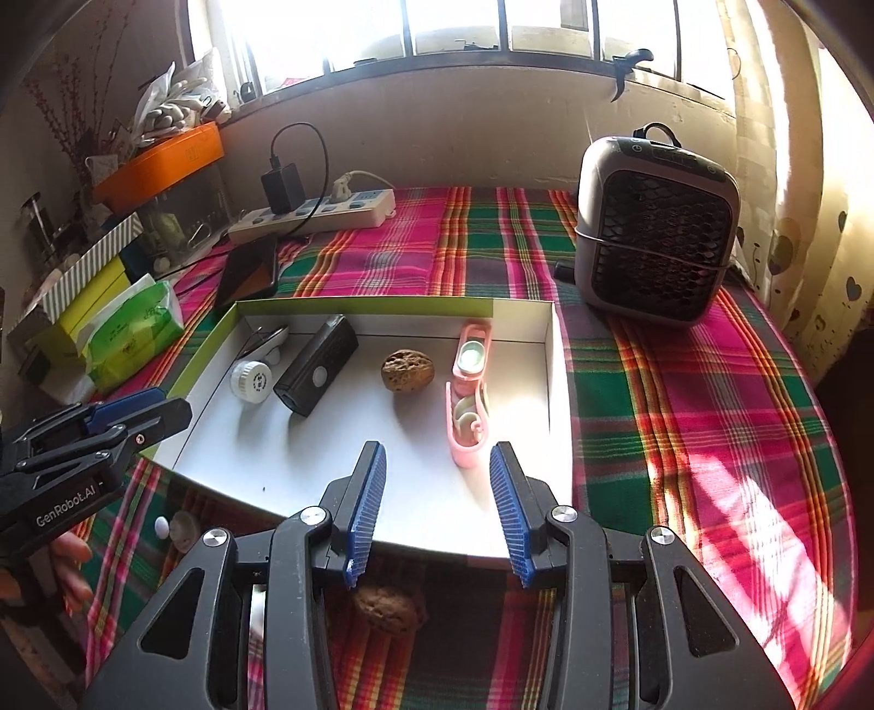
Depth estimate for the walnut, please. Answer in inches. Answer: around 7.2in
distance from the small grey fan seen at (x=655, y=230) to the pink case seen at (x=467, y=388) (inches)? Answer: around 6.2in
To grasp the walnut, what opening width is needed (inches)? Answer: around 1.2in
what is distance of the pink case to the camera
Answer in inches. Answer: around 7.0in
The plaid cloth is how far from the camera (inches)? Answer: around 7.0in
